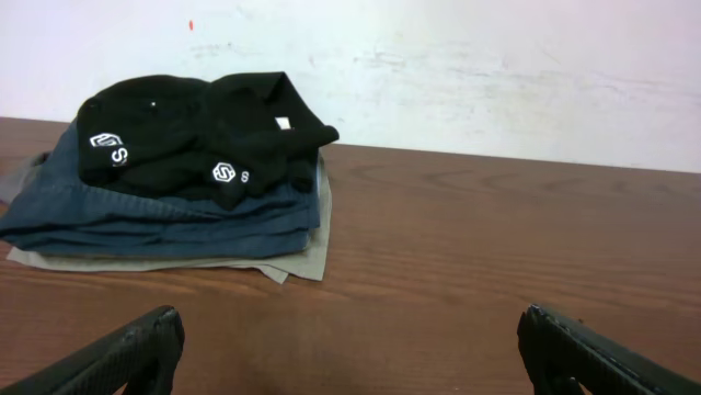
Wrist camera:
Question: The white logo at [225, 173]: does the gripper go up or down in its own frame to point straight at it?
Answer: down

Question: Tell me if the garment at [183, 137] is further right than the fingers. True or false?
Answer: False.

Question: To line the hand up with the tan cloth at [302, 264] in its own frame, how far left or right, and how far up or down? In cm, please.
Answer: left: 4.8 and down: 13.5

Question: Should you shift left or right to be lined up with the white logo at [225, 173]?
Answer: left

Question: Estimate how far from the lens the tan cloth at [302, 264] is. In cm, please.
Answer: 34.1

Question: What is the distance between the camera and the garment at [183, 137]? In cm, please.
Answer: 30.8

